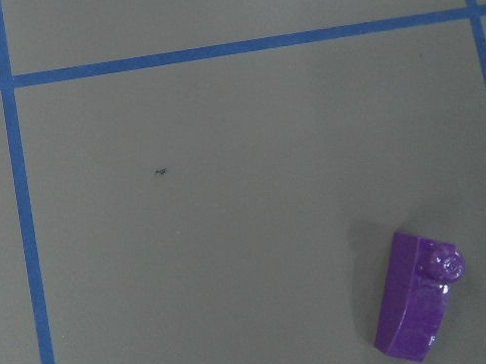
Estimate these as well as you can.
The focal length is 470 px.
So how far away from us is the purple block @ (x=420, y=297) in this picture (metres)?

0.345

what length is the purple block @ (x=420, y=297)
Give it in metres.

0.092

